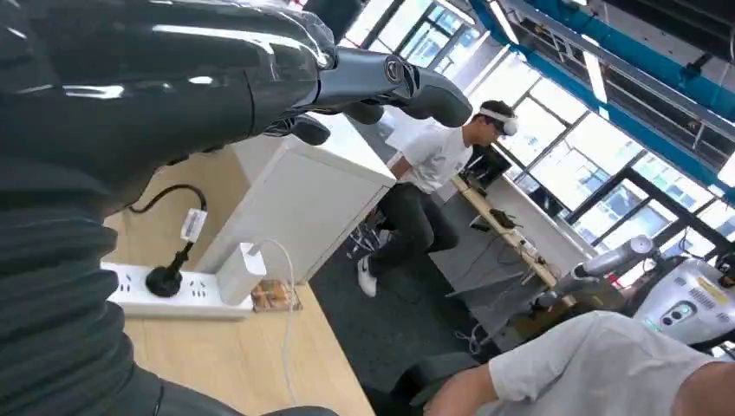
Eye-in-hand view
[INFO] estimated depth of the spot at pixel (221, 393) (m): 0.42
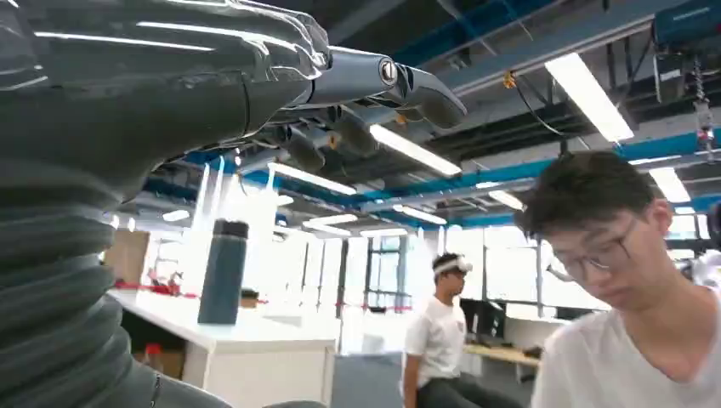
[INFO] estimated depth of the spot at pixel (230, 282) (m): 0.68
